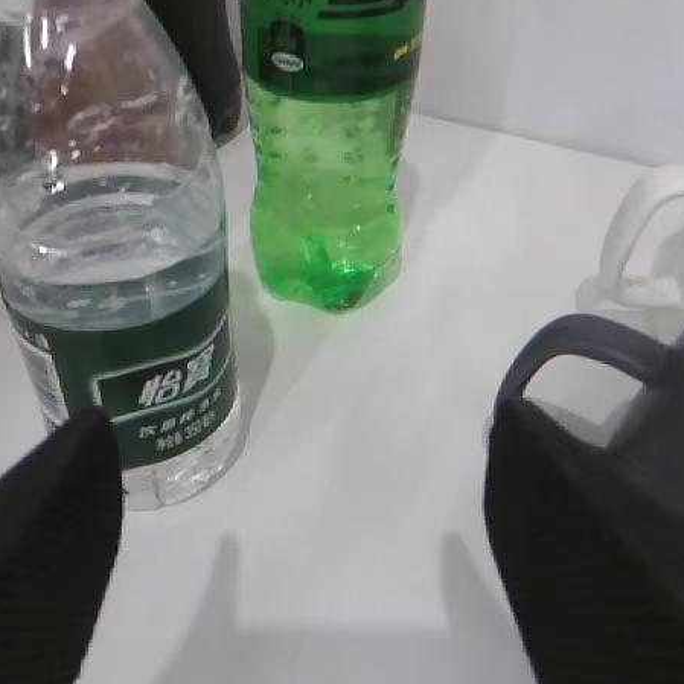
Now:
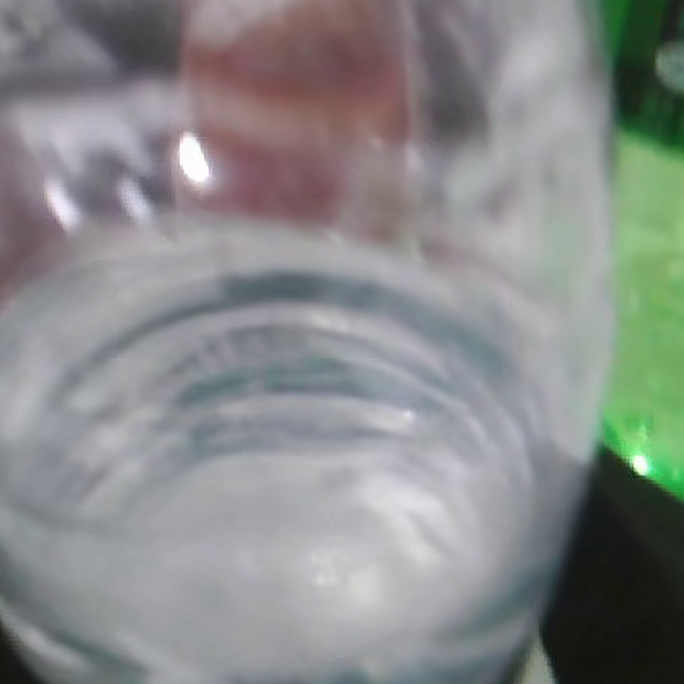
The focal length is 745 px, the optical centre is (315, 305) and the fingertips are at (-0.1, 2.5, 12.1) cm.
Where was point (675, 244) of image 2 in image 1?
[302, 137]
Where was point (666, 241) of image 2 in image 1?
[298, 137]
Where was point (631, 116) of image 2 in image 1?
[269, 82]
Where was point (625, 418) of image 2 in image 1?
[307, 237]
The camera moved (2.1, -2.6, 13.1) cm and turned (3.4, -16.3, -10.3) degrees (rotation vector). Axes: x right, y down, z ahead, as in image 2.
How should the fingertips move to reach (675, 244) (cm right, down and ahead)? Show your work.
Match in image 1: (302, 137)
Lens distortion: small
Corrected for the turn = (302, 137) rotated by (-3.4, 16.3, 10.3) degrees = (544, 197)
Parallax in x = 544 - 675 = -131 px
Pixels from centre = 544 - 315 = 229 px
Depth = (focal length * move right - pixels from centre * move ahead) / parallax = (745 * 2.1 - 229 * 13.1) / (-131) = (1564.5 - 2999.9) / (-131) = -1435.4 / (-131) = 11.0 cm
Right of the camera = (x - centre x) * depth / focal length = (675 - 315) * 11.0 / 745 = 5.3 cm
Down from the camera = (y - centre y) * depth / focal length = (244 - 305) * 11.0 / 745 = -0.9 cm
Offset = (right, down, depth) - fingertips = (5.3, -0.9, 11.0) - (-0.1, 2.5, 12.1) = (5.4, -3.4, -1.1) cm
Is that point where the fingertips would close? no
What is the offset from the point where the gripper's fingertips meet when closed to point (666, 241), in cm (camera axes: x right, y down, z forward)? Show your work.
Match in image 1: (298, 137)
Lens distortion: small
Corrected for the turn = (298, 137) rotated by (-3.4, 16.3, 10.3) degrees = (540, 196)
Parallax in x = 540 - 666 = -126 px
Pixels from centre = 540 - 315 = 225 px
Depth = (focal length * move right - pixels from centre * move ahead) / parallax = (745 * 2.1 - 225 * 13.1) / (-126) = (1564.5 - 2947.5) / (-126) = -1383 / (-126) = 11.0 cm
Right of the camera = (x - centre x) * depth / focal length = (666 - 315) * 11.0 / 745 = 5.2 cm
Down from the camera = (y - centre y) * depth / focal length = (241 - 305) * 11.0 / 745 = -0.9 cm
Offset = (right, down, depth) - fingertips = (5.2, -0.9, 11.0) - (-0.1, 2.5, 12.1) = (5.3, -3.4, -1.1) cm
Is that point where the fingertips would close? no
